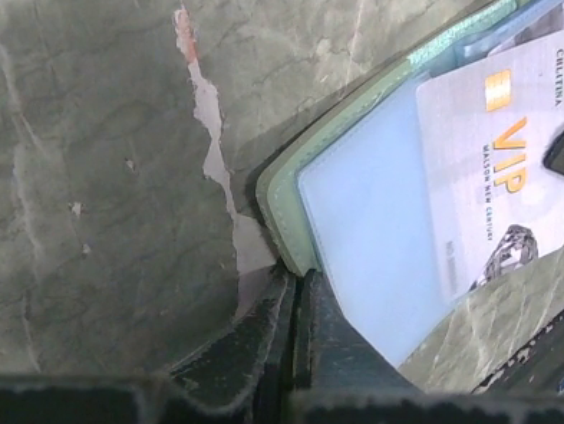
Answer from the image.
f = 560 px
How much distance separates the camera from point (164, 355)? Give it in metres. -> about 0.138 meters
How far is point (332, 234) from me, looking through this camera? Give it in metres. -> about 0.147 meters
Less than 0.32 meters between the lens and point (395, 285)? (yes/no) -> yes
